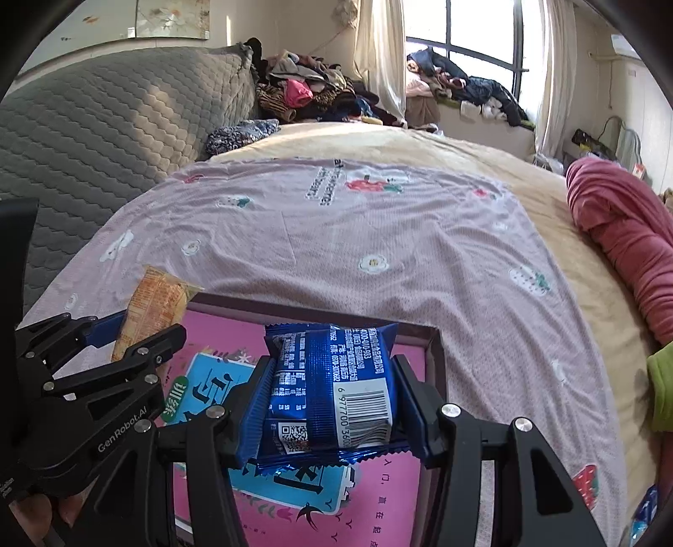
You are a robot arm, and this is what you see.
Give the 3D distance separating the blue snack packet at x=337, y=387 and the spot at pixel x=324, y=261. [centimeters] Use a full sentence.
The blue snack packet at x=337, y=387 and the spot at pixel x=324, y=261 are 23.9 centimeters apart.
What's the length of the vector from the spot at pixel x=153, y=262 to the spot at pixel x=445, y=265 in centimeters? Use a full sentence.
The spot at pixel x=153, y=262 and the spot at pixel x=445, y=265 are 43.5 centimeters apart.
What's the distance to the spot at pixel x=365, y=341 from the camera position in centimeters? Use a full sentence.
The camera sees the spot at pixel x=365, y=341 at a depth of 11.4 centimeters.
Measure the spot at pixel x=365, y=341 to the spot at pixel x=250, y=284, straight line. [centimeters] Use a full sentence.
Going straight from the spot at pixel x=365, y=341 to the spot at pixel x=250, y=284 covers 21.2 centimeters.
